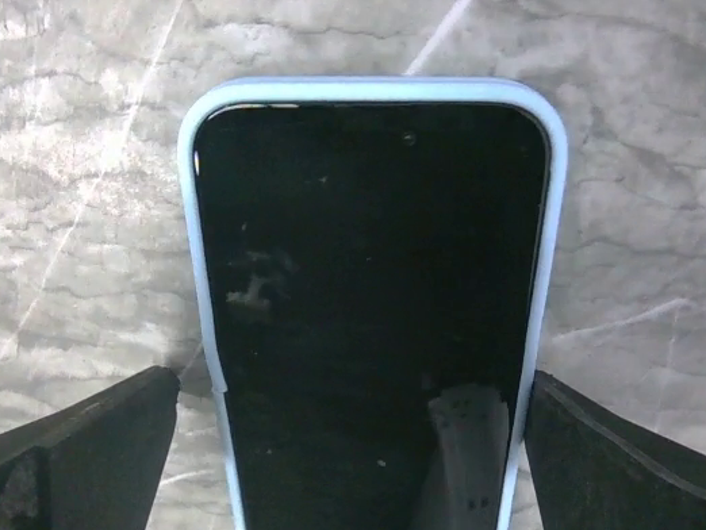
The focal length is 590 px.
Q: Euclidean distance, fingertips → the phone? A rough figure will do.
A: 20 mm
